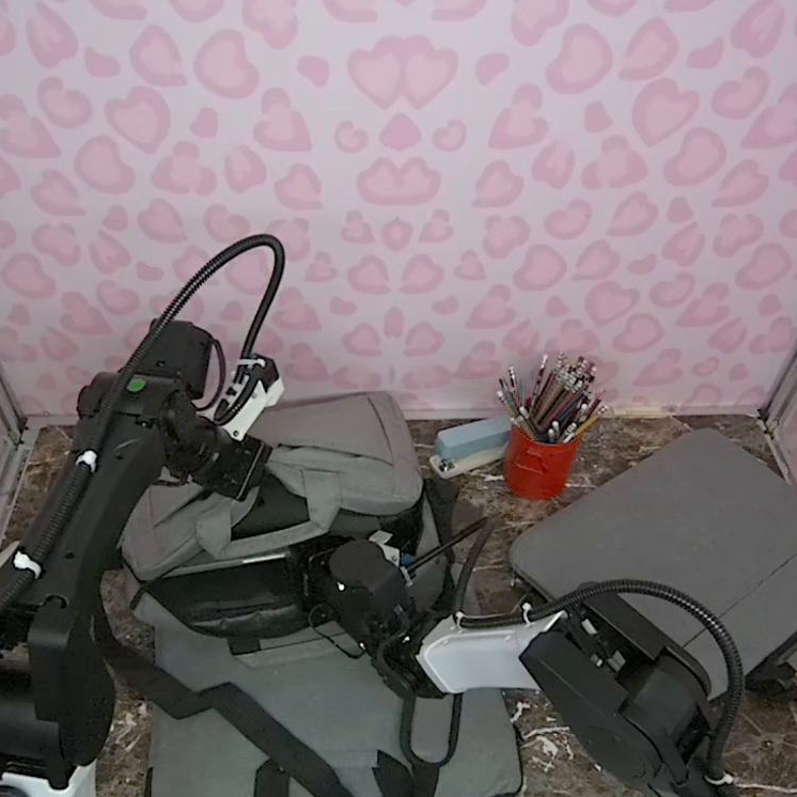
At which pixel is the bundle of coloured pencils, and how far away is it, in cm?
(563, 402), 104.5 cm
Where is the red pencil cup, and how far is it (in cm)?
(534, 468), 107.4 cm
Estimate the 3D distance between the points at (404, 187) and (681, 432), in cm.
56.3
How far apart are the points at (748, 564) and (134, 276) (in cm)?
88.8
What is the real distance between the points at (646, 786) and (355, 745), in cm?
35.9
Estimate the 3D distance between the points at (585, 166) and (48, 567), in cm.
79.4
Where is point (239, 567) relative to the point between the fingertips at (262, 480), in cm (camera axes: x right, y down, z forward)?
-3.6, 10.7, 7.3
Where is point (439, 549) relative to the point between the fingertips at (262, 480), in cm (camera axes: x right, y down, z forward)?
20.5, 8.2, 3.5
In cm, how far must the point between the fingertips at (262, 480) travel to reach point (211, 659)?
22.7
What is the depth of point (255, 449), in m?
0.800
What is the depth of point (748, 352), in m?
1.190
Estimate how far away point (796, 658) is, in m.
0.961
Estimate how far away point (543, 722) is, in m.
0.923
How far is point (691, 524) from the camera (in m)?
1.054
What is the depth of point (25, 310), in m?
1.126
